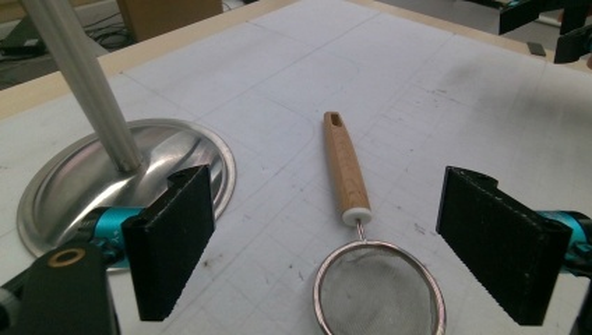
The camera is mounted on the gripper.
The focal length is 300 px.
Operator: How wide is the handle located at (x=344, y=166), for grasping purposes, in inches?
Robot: 0.9 inches
